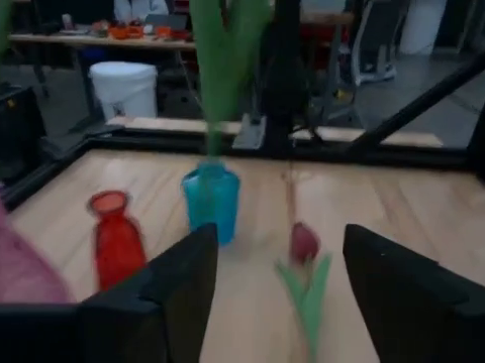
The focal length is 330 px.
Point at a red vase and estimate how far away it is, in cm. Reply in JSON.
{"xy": [117, 235], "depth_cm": 29.6}
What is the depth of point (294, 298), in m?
0.34
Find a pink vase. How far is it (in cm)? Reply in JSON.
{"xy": [16, 277], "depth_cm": 26.8}
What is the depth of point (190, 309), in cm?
7.4
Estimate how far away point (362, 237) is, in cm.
9.4
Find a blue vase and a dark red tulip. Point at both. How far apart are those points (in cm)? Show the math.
Blue vase: pixel (209, 185), depth: about 37.3 cm
Dark red tulip: pixel (304, 243), depth: about 37.6 cm
Difference in the image plane: about 12.8 cm
Depth difference = 37.6 - 37.3 = 0.3 cm
Total distance = sqrt(difference in the image plane^2 + depth difference^2) = sqrt(12.8^2 + 0.3^2) = 12.8 cm
